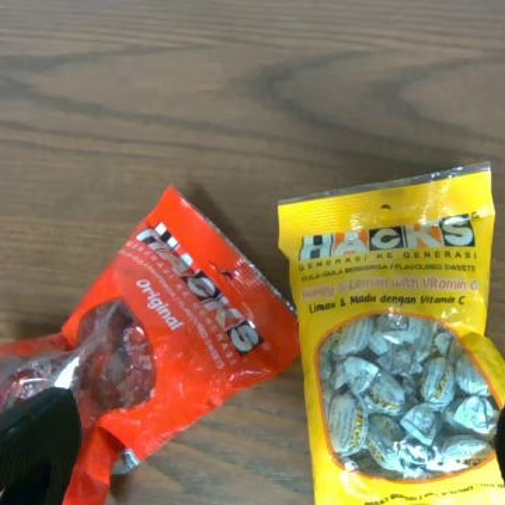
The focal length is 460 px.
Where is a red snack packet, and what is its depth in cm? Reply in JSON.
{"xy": [176, 337], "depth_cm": 21.4}
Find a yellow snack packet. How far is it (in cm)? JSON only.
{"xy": [385, 243], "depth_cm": 23.3}
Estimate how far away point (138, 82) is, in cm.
32.7
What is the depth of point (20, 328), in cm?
26.5
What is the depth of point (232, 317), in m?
0.239
